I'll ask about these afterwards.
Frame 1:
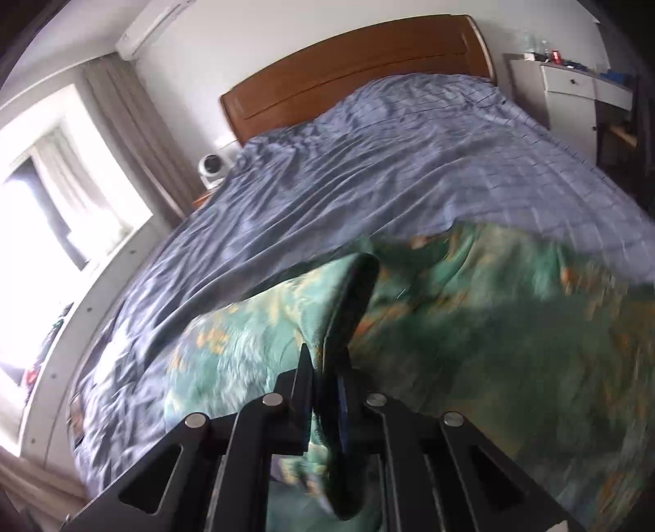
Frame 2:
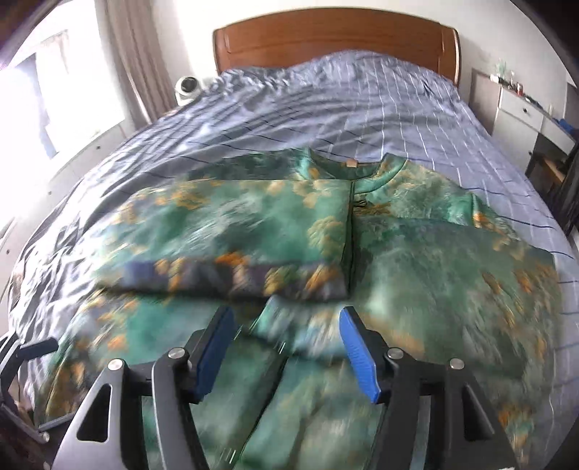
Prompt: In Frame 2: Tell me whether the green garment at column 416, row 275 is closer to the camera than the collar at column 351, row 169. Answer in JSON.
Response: {"result": true}

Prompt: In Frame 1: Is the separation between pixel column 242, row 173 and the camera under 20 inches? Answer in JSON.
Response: {"result": false}

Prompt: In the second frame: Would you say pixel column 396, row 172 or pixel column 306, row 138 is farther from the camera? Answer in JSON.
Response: {"result": "pixel column 306, row 138"}

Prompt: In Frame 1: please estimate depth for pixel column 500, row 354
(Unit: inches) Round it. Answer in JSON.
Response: {"result_in": 7}

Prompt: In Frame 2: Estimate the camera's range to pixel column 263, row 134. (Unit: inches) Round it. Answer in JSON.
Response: {"result_in": 17}

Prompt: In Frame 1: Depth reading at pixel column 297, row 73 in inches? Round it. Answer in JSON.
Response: {"result_in": 45}

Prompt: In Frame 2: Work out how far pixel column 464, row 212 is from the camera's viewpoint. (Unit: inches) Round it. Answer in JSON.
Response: {"result_in": 8}

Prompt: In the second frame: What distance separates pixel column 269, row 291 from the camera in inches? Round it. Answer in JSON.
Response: {"result_in": 7}

